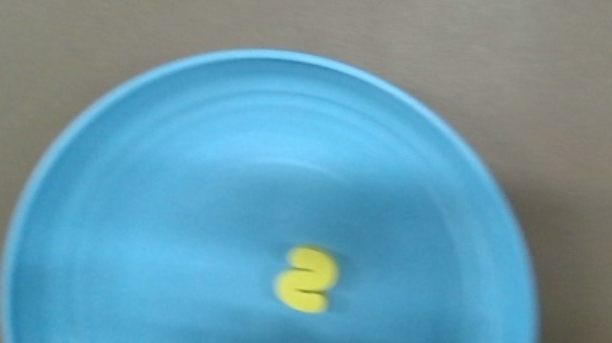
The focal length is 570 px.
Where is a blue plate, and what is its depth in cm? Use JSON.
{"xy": [164, 197], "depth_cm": 22.1}
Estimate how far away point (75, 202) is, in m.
0.215
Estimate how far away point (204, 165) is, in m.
0.218
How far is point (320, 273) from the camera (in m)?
0.218
